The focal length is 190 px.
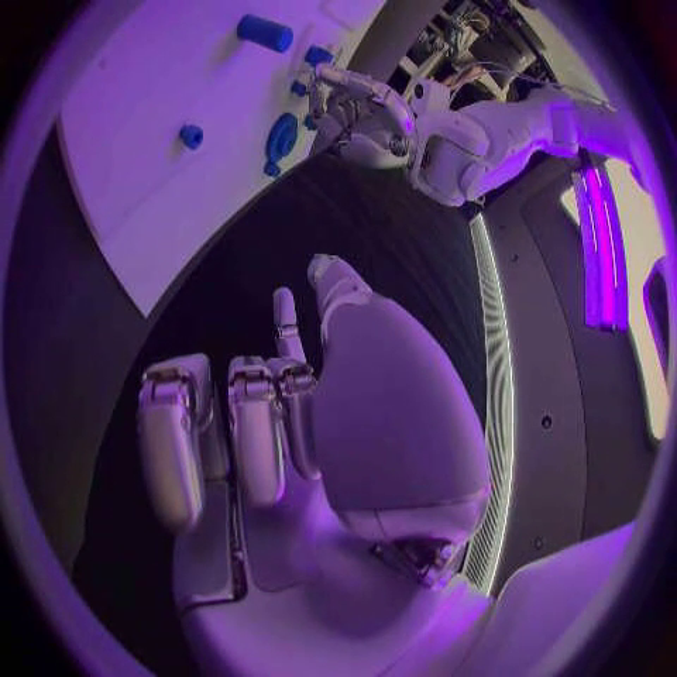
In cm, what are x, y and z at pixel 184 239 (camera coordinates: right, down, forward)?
(-16.8, -9.0, 16.7)

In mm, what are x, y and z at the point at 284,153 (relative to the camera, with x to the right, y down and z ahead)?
(-71, -218, 226)

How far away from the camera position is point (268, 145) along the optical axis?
0.204 m

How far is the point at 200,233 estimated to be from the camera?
0.194 m

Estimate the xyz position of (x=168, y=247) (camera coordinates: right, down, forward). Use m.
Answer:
(-0.172, -0.076, 0.148)

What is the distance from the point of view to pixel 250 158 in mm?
195

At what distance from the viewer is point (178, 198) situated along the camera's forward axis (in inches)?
4.95

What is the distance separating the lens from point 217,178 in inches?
6.46

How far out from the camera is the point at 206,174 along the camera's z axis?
14.3 centimetres

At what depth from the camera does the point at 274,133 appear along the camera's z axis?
0.626ft

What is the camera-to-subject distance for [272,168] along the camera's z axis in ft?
0.785

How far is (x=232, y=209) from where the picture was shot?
23.2cm
